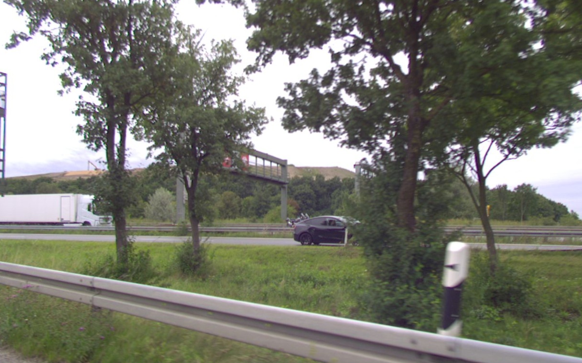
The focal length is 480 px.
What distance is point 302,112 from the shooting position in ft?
23.9

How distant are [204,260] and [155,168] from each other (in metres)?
4.04

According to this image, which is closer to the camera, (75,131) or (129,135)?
(75,131)

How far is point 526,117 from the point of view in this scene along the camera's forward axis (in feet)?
25.9

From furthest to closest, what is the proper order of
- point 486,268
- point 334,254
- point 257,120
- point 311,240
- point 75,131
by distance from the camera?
point 311,240, point 334,254, point 257,120, point 486,268, point 75,131

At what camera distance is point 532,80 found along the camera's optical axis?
5.32 m

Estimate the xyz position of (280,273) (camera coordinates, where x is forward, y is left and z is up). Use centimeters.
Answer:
(1904, 43, -362)

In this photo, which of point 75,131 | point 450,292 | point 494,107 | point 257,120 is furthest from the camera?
point 257,120

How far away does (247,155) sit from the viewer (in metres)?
21.8

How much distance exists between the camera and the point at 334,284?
1778cm

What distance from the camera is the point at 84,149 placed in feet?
37.1

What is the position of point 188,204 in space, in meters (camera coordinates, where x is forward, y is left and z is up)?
(18.58, 4.01, -0.90)

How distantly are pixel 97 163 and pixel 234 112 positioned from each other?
8.72 metres

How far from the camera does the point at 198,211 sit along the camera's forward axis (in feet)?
60.3

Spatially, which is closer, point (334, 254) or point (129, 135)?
point (129, 135)

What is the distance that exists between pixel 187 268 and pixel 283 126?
40.7ft

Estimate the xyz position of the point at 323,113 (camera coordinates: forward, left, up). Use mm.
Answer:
(6666, -445, 920)

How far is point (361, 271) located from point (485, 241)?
42.6 feet

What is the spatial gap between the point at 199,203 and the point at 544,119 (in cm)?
1374

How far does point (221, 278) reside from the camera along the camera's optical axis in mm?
17921

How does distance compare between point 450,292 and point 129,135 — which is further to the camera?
point 450,292

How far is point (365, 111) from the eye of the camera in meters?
7.05

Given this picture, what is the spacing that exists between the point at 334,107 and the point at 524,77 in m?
2.62
